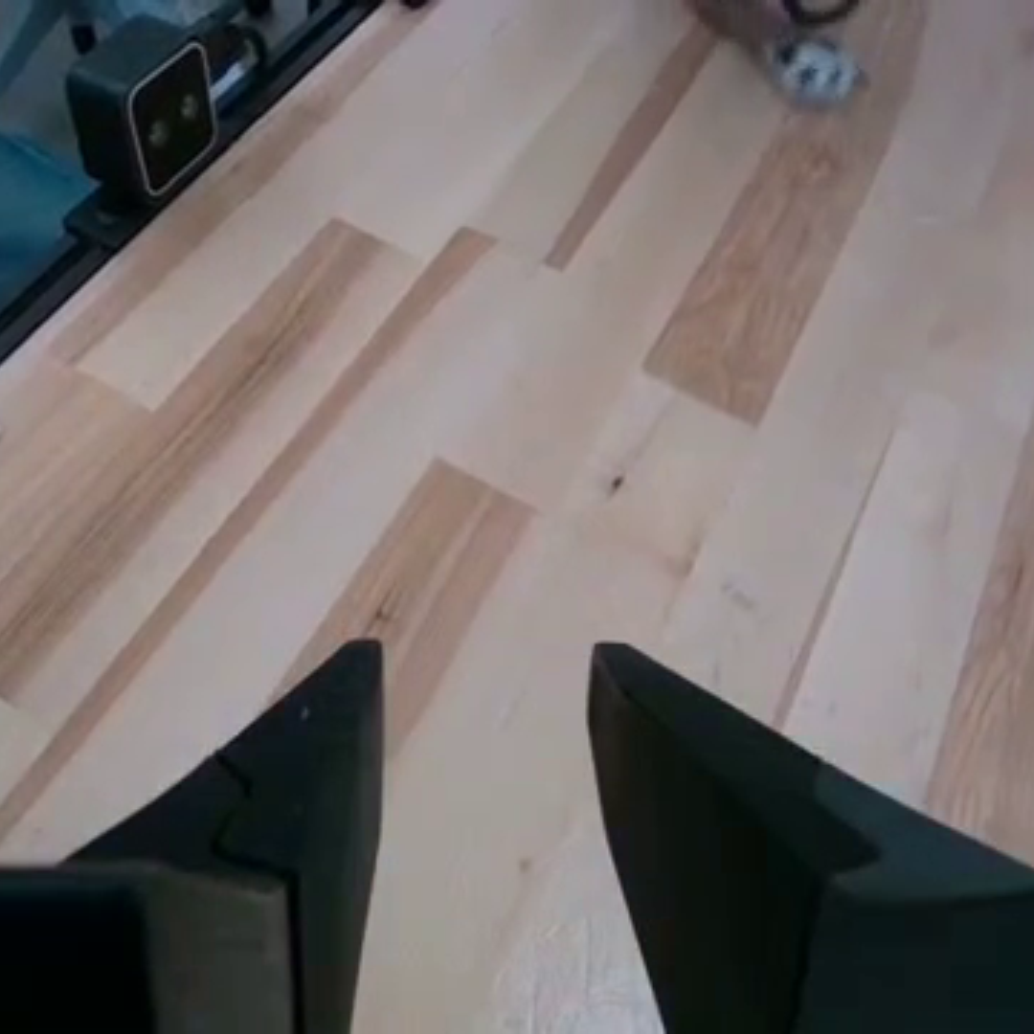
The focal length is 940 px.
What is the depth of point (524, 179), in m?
0.382
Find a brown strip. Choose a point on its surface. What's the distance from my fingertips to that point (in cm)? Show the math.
Where the fingertips would meet: pixel (489, 681), depth ≈ 10.9 cm
Brown strip: pixel (722, 354), depth ≈ 34.7 cm
Ahead = object depth - fingertip depth = 34.7 - 10.9 = 23.8 cm
Right of the fingertips ≈ 11.0 cm
Down from the fingertips ≈ -8.1 cm
Total distance = √(ahead² + right² + down²) = √(23.8² + 11.0² + (-8.1)²) = 27.4 cm
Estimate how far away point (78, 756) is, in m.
0.255
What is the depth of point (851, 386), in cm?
34.4
